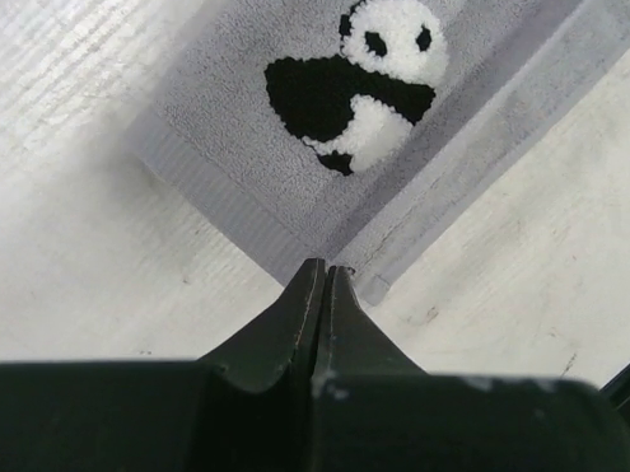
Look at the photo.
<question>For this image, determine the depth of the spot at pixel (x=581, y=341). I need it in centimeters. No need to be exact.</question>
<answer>~28 cm.</answer>
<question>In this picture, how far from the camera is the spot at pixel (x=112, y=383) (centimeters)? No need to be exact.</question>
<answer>~3 cm.</answer>
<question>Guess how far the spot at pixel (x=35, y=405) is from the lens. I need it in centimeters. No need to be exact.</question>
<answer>~3 cm.</answer>
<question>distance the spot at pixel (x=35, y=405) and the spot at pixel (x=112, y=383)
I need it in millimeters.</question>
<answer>~5 mm.</answer>
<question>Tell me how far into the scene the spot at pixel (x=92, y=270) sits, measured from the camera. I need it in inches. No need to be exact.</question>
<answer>~8 in.</answer>
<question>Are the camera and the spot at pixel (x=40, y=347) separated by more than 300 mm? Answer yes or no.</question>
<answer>No.</answer>
